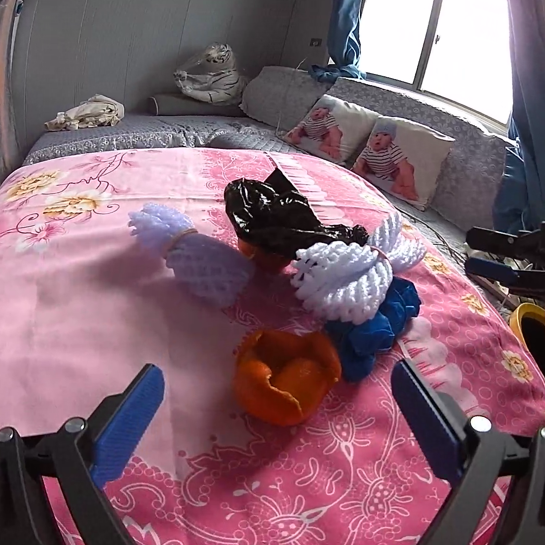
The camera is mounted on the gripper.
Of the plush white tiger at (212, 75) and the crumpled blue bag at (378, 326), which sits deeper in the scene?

the plush white tiger

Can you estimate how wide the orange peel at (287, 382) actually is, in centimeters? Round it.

6 cm

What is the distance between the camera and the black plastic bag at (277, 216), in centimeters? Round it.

21 cm

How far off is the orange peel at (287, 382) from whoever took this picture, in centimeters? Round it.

13 cm

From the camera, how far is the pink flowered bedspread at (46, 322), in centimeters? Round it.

16 cm

